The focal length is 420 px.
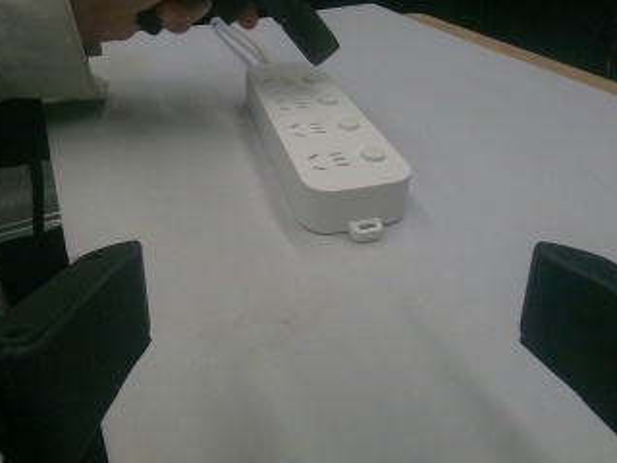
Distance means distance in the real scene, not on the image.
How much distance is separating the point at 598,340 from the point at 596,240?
0.22 metres

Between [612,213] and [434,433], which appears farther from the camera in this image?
[612,213]

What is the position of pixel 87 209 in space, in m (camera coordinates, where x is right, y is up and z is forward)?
(-0.136, 0.014, 0.251)

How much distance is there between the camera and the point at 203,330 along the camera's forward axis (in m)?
0.19

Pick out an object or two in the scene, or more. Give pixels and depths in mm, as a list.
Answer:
- power strip (326, 145): 264 mm

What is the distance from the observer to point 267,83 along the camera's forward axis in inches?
13.30

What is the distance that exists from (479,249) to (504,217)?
0.133ft

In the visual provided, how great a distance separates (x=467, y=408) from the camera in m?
0.17

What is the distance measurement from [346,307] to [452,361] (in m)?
0.05

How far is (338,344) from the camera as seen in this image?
0.622 ft

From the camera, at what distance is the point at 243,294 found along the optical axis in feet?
0.69

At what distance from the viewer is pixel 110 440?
0.15 metres

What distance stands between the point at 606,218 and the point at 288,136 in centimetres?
21.0

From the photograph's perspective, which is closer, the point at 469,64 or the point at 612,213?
the point at 612,213

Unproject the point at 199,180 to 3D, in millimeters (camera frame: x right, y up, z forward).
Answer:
(-74, 35, 282)

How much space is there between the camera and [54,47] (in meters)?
0.29

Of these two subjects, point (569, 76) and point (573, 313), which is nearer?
point (573, 313)

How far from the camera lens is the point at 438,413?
168 millimetres
